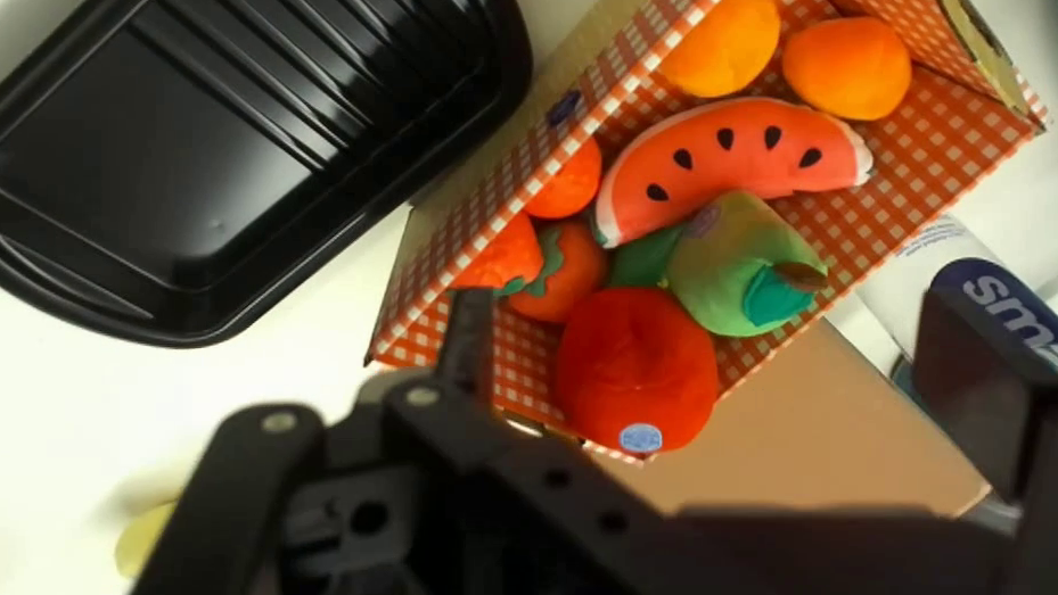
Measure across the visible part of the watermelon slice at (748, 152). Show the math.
True size: about 12.2 cm
Opposite edges: (599, 190), (850, 127)
Size in the image = sqrt((850 - 599)^2 + (190 - 127)^2) = 259 px
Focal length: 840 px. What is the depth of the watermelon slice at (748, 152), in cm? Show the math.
Distance = focal length * true size / size in the image = 840 * 12.2 / 259 = 39.6 cm
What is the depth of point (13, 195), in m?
0.369
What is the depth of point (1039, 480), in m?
0.092
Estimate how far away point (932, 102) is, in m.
0.395
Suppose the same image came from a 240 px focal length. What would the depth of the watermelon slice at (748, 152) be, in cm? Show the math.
Distance = focal length * true size / size in the image = 240 * 12.2 / 259 = 11.3 cm
